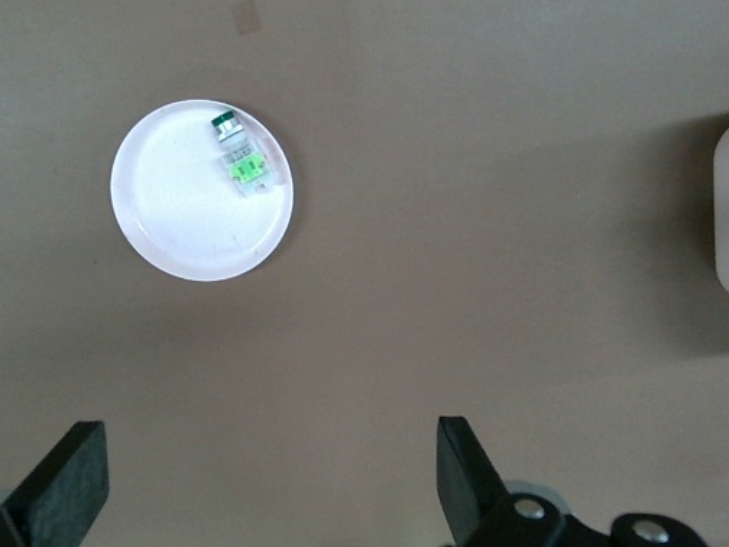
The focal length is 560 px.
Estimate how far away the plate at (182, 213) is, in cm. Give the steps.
True size ≈ 18.5 cm
Edges: (110, 190), (292, 190)
Size in the image = 292 - 110 = 182 px
Distance from the camera = focal length · true size / size in the image = 560 · 18.5 / 182 = 56.9 cm
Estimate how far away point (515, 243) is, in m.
0.581
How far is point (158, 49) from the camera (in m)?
0.553
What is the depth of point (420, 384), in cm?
61.8
